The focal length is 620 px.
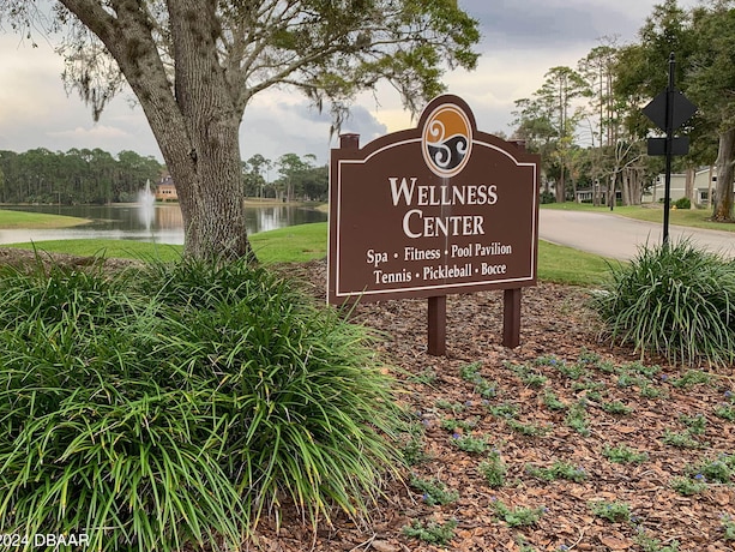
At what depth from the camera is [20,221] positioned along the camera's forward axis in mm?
31081

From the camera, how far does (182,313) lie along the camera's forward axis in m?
3.61

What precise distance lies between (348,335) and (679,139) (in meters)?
6.16

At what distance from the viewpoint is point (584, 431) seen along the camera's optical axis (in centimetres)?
404

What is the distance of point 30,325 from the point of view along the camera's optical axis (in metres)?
3.44

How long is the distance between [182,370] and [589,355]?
3.62 m

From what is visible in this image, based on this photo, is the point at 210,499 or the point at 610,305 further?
the point at 610,305

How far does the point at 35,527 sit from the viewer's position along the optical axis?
2.32 metres

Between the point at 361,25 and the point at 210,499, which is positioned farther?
the point at 361,25

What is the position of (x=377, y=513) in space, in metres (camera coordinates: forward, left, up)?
(3.00, -0.05, -1.15)

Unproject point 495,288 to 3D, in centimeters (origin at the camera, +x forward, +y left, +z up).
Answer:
(552, -114, -11)

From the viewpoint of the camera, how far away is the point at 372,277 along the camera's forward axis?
4770mm

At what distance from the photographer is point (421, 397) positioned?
4.28 metres

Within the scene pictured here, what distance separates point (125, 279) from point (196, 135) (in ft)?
7.68

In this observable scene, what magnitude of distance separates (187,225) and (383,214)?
288 centimetres

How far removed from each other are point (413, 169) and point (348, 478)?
2.69 metres

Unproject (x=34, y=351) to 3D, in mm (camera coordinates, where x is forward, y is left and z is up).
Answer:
(2974, 1605, -361)

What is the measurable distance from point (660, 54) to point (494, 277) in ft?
82.7

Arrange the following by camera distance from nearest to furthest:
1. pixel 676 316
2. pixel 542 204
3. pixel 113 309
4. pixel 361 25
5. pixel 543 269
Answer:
pixel 113 309
pixel 676 316
pixel 543 269
pixel 361 25
pixel 542 204

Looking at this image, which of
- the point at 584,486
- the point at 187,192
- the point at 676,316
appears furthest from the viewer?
the point at 187,192

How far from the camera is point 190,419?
277 cm

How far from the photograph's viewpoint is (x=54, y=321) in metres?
3.90

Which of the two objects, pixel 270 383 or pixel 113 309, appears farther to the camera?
pixel 113 309
